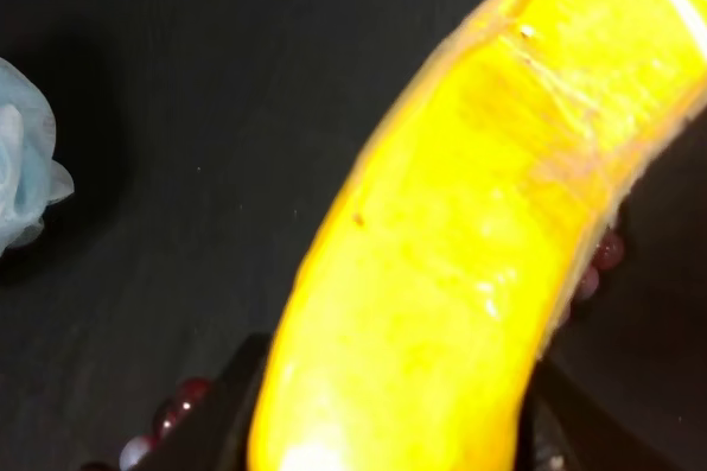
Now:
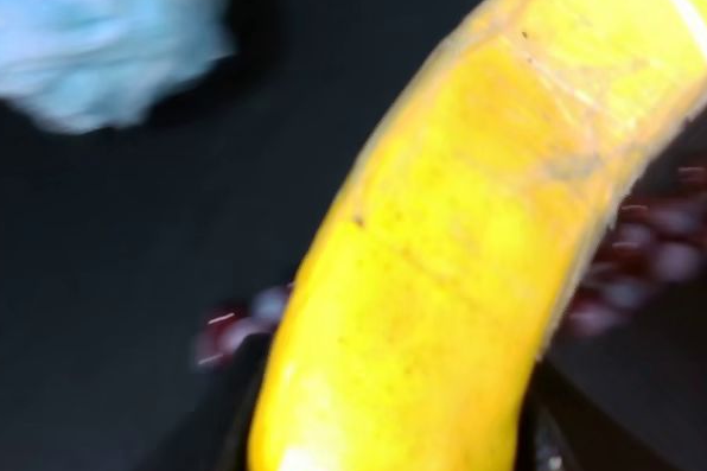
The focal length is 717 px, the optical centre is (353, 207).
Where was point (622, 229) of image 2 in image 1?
hidden
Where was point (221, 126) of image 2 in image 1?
[66, 271]
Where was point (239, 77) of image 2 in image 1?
[78, 217]
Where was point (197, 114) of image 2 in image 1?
[39, 264]
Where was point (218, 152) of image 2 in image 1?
[67, 300]
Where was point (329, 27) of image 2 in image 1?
[165, 147]
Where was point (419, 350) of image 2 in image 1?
moved
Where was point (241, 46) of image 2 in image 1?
[77, 185]
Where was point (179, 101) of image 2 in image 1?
[18, 255]
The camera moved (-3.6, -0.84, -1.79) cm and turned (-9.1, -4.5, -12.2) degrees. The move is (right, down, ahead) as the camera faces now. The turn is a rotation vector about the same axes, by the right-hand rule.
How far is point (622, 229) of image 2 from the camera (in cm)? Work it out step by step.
In image 1: hidden, so can't triangulate
Depth ≈ 29.7 cm
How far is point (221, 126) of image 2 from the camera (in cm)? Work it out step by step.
In image 1: (66, 271)
Lens distortion: small
Corrected for the turn = (66, 271) rotated by (9.1, 4.5, 12.2) degrees = (133, 103)
Disparity in x = 133 − 221 = -88 px
Pixels from centre = 133 − 353 = -220 px
Depth = (focal length × move right − pixels from centre × move ahead) ÷ disparity = (717 × (-3.6) − (-220) × (-1.79)) ÷ (-88) = (-2581.2 − 393.8) ÷ (-88) = -2975 ÷ (-88) = 33.8 cm
